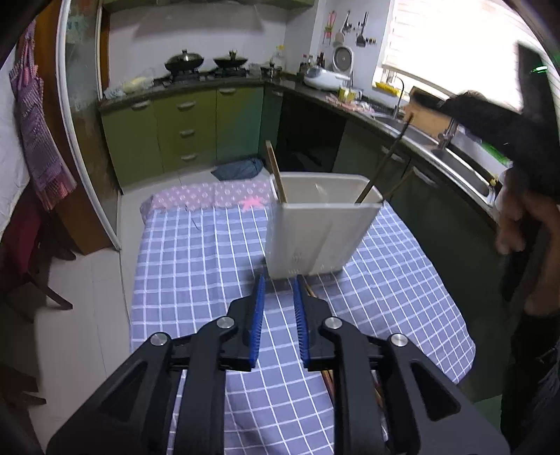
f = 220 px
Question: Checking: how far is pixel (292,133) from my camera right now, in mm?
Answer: 1402

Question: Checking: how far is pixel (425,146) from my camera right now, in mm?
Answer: 790

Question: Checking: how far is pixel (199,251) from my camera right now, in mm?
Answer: 360

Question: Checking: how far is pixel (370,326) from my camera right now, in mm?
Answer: 296

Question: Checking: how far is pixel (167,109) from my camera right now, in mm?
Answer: 1206

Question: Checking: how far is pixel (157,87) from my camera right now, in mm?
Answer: 1137

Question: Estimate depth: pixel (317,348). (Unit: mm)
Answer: 68

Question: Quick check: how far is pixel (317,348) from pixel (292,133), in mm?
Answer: 1513

